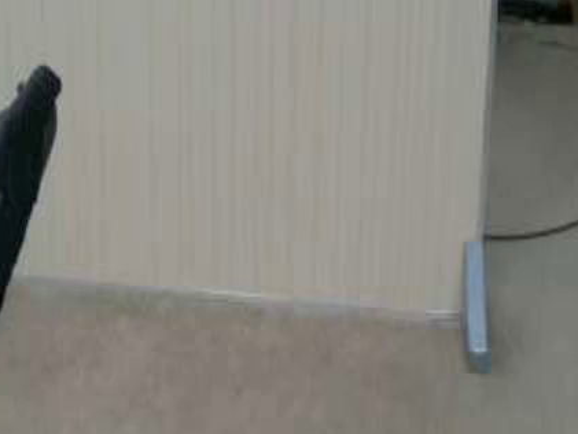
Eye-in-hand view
Operator: Does pixel <549, 429> lie beyond 600 mm of the camera?
Options: Yes | No
Robot: Yes
Operator: Does pixel <453, 368> lie beyond 400 mm of the camera?
Options: Yes | No
Robot: Yes
Operator: Does pixel <507, 136> lie beyond 900 mm of the camera?
Options: Yes | No
Robot: Yes
Operator: Does pixel <131, 212> lie beyond 2000 mm of the camera?
Options: No | Yes
Robot: No
Operator: Does pixel <379, 295> lie beyond 2700 mm of the camera?
Options: Yes | No
Robot: No
Operator: Does pixel <146, 287> lie beyond 1600 mm of the camera?
Options: Yes | No
Robot: No
